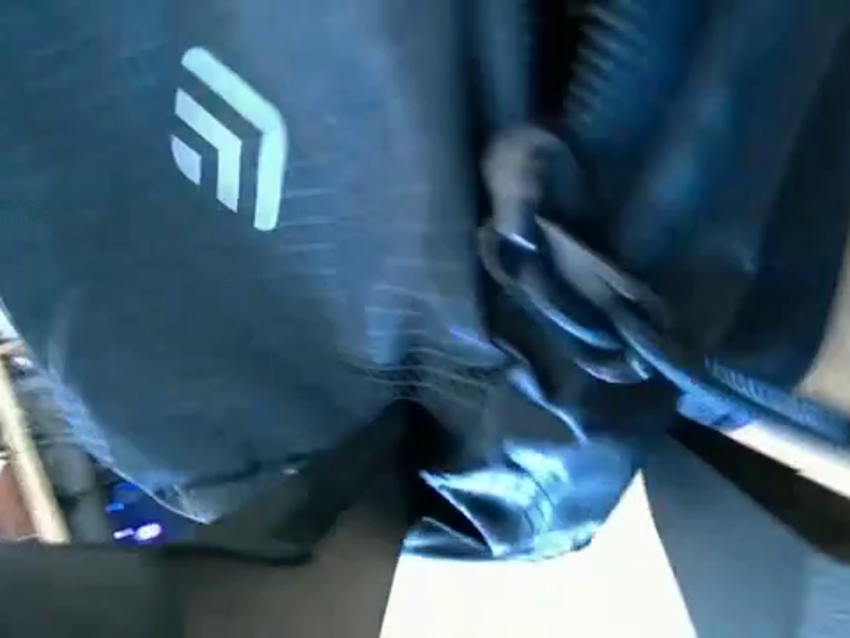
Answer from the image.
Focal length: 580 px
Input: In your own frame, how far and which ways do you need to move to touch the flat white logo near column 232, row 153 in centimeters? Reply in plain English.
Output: The flat white logo near column 232, row 153 is 5.1cm to the left, 5.0cm up and 0.1cm forward.
